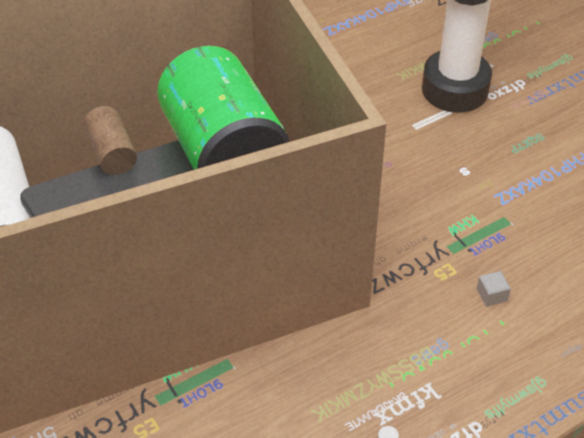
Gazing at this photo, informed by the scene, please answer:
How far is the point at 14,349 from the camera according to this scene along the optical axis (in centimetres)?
75.5

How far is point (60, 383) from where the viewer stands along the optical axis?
80.7 cm

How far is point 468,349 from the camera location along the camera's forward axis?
87.4cm

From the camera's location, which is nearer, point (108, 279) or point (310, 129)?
point (108, 279)

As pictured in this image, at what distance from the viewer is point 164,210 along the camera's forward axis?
711 mm

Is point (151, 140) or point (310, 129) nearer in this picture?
point (310, 129)

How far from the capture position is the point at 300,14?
0.821 metres

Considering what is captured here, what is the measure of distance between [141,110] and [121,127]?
0.175 metres

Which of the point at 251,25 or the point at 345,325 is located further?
the point at 251,25

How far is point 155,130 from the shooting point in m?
1.003

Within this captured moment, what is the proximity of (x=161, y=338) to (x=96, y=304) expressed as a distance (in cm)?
8.0

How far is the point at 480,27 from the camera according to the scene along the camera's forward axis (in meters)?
1.002

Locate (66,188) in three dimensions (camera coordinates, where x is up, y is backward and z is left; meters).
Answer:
(0.023, -0.789, 0.173)

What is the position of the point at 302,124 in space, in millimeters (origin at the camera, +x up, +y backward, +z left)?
(82, -900, -9)

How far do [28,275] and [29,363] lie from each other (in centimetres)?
10.0

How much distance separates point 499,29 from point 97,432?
63.8 centimetres

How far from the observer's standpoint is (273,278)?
0.818m
